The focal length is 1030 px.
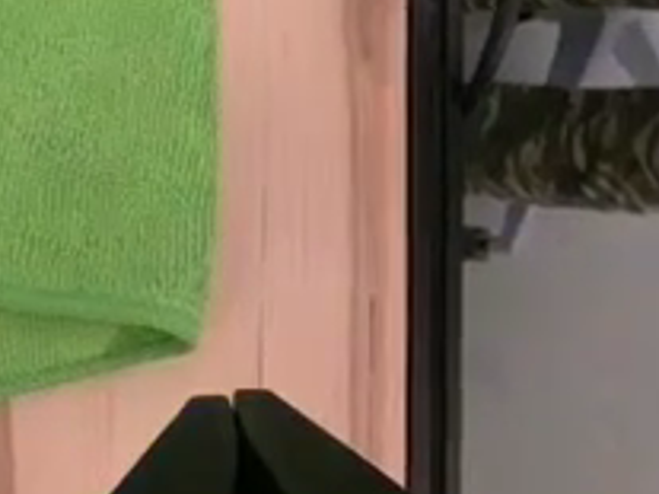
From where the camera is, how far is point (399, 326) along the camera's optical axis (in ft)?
1.056

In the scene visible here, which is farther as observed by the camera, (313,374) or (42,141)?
(313,374)

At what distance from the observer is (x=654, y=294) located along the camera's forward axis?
168.7 centimetres

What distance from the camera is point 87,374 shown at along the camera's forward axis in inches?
10.21

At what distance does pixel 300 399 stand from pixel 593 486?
1.422 m

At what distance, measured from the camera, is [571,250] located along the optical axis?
1571 millimetres

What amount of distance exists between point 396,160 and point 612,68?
1.027m

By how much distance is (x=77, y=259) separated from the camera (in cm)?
25.7

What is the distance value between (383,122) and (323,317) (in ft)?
0.199

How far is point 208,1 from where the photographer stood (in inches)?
10.93

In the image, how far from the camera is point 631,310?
165.9 centimetres

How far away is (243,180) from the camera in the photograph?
28.8 cm

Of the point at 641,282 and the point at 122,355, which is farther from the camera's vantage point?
the point at 641,282

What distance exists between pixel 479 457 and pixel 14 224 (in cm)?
130.6

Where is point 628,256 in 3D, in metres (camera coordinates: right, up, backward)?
(0.432, -0.015, -1.646)

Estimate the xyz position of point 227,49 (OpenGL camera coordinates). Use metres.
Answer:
(-0.029, 0.054, -0.283)

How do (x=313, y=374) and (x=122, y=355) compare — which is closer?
(x=122, y=355)

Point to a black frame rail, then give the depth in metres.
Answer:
[431, 154], 0.328 metres
